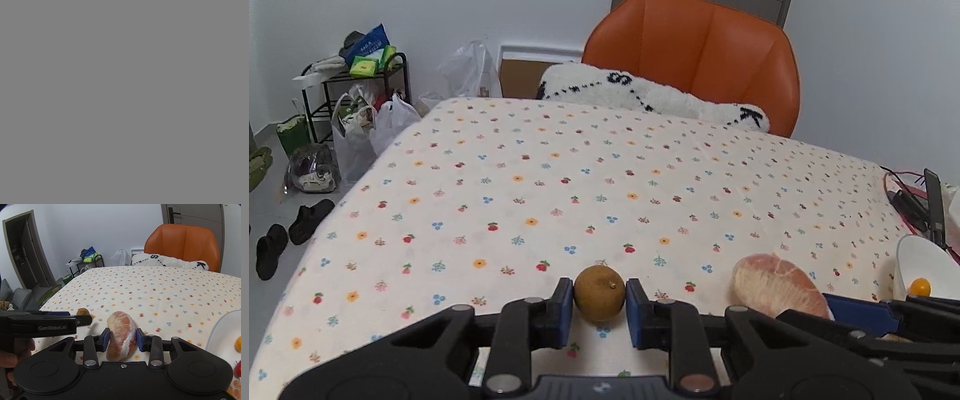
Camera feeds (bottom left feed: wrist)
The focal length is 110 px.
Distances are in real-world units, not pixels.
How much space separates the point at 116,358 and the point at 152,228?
1573mm

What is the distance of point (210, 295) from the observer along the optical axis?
0.679ft

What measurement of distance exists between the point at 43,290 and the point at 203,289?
3125mm

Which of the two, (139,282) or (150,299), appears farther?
(139,282)

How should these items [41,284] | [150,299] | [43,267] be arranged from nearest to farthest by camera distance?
[150,299]
[43,267]
[41,284]

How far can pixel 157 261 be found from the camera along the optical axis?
57.7cm

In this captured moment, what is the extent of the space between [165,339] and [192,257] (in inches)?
23.22

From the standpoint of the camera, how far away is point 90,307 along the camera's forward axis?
0.245m

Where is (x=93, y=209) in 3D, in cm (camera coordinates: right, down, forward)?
(-45.6, -143.1, 120.5)

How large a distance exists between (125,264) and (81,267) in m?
0.995

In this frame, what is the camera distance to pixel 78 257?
1669 millimetres

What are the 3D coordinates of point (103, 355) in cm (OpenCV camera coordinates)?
(-2.7, 6.9, 13.7)

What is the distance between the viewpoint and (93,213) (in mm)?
1263

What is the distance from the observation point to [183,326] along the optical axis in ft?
0.535

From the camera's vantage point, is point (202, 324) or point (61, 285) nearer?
point (202, 324)

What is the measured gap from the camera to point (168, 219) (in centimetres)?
104.4

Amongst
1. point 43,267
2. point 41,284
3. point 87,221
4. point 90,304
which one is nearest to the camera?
point 90,304

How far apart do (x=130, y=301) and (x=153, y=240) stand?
57.3cm

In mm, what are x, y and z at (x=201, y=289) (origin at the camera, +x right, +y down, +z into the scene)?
(190, -34, 227)

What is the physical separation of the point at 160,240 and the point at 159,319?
621 mm

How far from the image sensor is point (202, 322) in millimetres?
158

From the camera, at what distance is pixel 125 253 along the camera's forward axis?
4.592 ft

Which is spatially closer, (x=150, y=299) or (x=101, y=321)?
(x=101, y=321)
